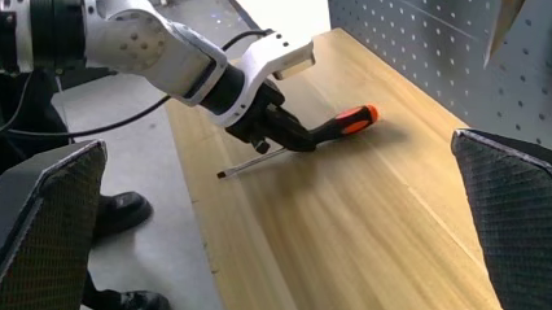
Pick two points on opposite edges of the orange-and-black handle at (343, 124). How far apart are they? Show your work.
Actual size ≈ 7.1 cm
Opposite edges: (313, 137), (377, 111)
Size in the image = √((377 - 313)² + (137 - 111)²) = 69 px
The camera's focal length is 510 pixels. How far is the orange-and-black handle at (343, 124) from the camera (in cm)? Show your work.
Distance from the camera = focal length · actual size / size in the image = 510 · 7.1 / 69 = 52.5 cm
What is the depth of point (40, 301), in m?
0.069
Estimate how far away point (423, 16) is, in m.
0.547
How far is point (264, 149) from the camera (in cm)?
51.6
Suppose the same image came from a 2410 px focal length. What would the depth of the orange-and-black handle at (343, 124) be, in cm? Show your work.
Distance from the camera = focal length · actual size / size in the image = 2410 · 7.1 / 69 = 248.0 cm
